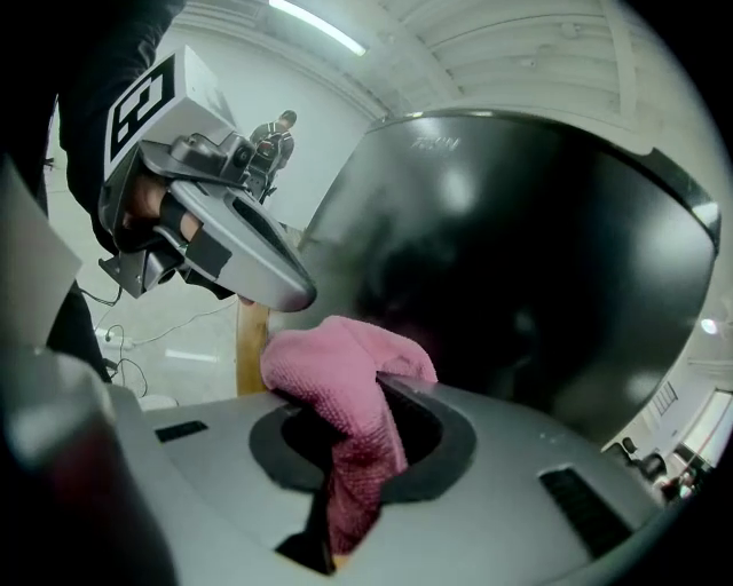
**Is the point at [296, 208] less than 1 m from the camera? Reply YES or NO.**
NO.

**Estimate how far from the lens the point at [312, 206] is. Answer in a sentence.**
I'd say 3.09 m.

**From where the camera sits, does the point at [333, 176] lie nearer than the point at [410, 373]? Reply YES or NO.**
NO.

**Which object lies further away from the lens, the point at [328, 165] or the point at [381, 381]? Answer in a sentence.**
The point at [328, 165] is further.

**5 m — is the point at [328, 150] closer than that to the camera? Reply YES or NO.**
YES.

